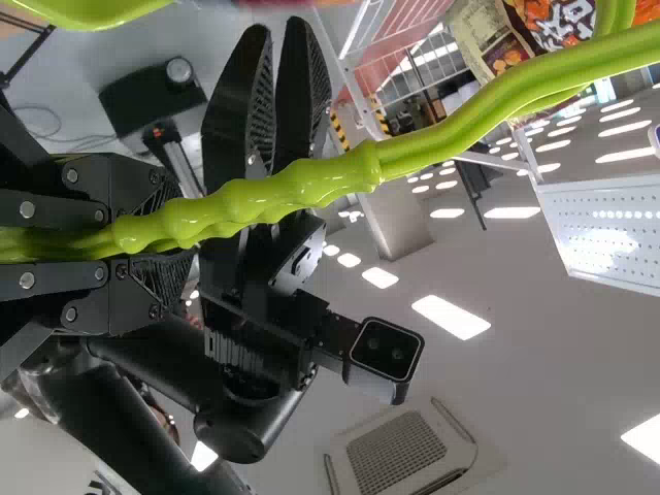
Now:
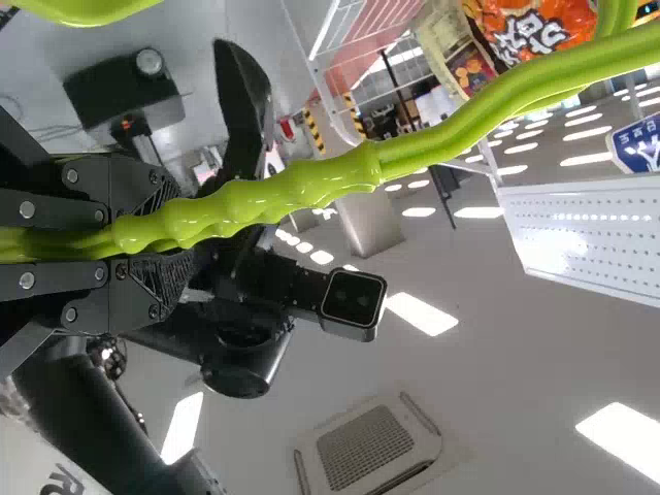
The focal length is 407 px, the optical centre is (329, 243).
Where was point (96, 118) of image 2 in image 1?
[129, 127]
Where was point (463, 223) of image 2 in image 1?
[493, 223]
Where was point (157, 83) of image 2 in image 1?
[186, 90]
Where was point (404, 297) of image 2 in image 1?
[432, 299]
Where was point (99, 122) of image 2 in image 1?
[132, 131]
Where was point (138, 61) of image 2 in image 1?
[168, 70]
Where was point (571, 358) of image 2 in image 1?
[614, 364]
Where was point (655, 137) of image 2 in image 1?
out of view
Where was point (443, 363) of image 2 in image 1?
[476, 368]
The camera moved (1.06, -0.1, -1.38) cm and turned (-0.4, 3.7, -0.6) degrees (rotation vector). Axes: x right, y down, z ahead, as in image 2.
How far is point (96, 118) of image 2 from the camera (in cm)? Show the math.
In image 1: (129, 127)
Lens distortion: small
With the camera's turn undone = (129, 127) rotated by (0.4, -3.7, 0.6) degrees = (96, 118)
Disparity in x = 96 - 96 = 0 px, too small to triangulate
Estimated depth: about 224.3 cm
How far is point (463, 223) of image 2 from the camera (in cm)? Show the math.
In image 1: (493, 223)
Lens distortion: small
With the camera's turn undone = (493, 223) rotated by (0.4, -3.7, 0.6) degrees = (463, 222)
Disparity in y = 222 - 223 = -1 px, too small to triangulate
Estimated depth: about 480.6 cm
